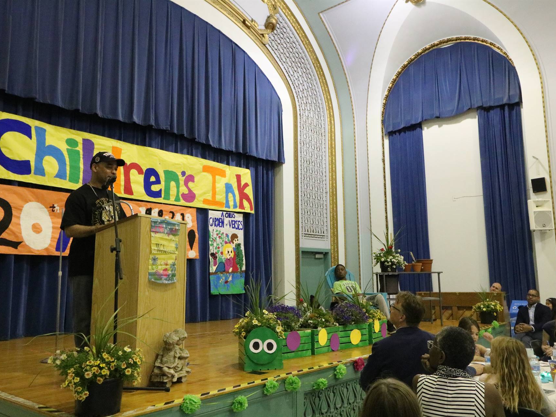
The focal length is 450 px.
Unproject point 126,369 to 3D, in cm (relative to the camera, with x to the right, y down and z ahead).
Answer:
(-72, 77, 216)

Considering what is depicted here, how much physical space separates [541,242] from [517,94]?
261 centimetres

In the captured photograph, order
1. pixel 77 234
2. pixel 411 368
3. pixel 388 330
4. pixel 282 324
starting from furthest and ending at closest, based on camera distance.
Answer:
pixel 388 330
pixel 282 324
pixel 77 234
pixel 411 368

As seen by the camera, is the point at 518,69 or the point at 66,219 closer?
the point at 66,219

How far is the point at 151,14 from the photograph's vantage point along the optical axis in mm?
6750

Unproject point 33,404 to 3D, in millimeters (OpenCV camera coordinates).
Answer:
(-1244, 995, 2318)

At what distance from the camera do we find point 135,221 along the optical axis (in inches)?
104

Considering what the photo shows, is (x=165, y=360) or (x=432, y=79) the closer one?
(x=165, y=360)

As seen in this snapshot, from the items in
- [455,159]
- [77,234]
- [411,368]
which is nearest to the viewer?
[411,368]

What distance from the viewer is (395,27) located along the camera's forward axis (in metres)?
8.80

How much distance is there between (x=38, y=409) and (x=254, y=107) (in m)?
6.67

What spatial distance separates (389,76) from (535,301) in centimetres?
545

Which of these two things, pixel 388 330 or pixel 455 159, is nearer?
pixel 388 330

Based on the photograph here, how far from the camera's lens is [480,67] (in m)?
8.37

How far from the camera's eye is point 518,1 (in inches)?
296

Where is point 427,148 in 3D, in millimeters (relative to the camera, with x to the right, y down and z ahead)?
(3019, -1213, 9105)

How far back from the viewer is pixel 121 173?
20.4 feet

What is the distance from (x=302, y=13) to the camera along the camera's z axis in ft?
28.7

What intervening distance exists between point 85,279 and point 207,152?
16.2ft

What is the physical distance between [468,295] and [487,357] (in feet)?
13.9

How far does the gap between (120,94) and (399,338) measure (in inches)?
205

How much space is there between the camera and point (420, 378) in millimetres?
1861

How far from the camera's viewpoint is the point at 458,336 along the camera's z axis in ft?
6.01
